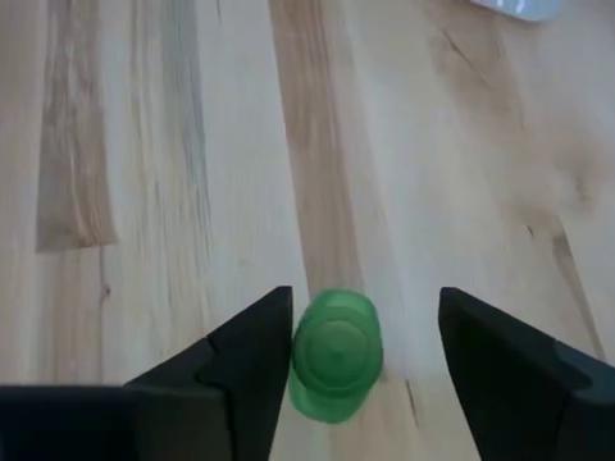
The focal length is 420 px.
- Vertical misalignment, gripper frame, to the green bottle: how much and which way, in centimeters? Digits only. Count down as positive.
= 0.3
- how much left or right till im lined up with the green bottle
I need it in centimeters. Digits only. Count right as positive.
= -0.9
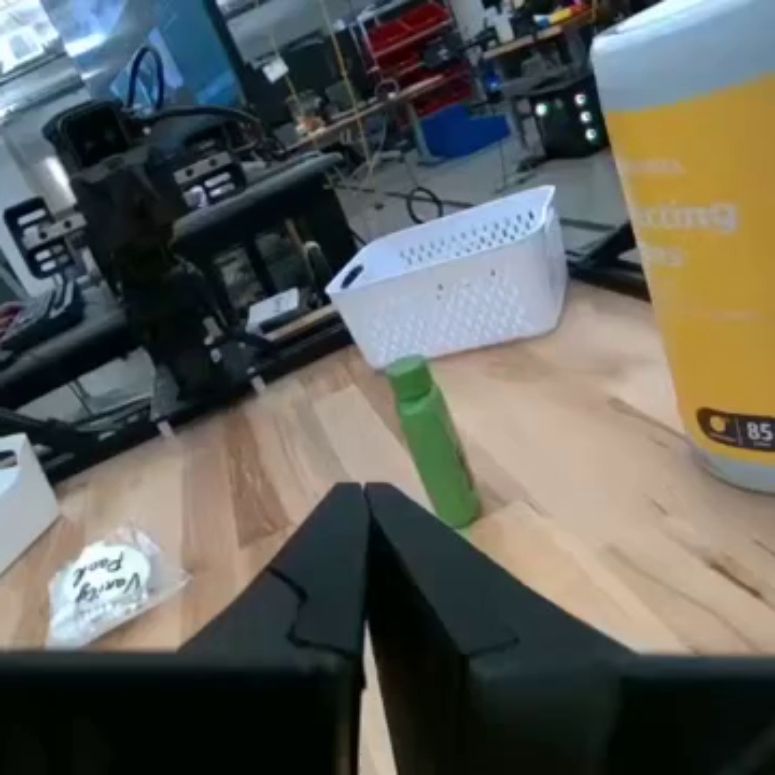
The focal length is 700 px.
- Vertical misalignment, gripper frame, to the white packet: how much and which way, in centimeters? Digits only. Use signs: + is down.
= 21.7
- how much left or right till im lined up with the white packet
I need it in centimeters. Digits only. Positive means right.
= -12.7
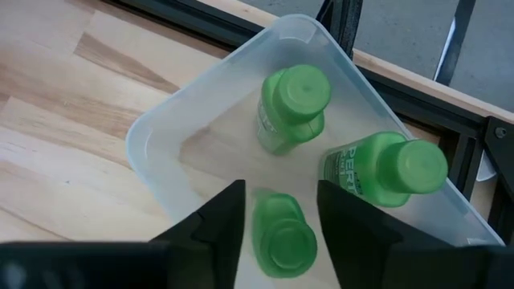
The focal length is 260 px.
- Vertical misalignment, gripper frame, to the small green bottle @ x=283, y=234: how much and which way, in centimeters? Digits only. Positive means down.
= 1.0
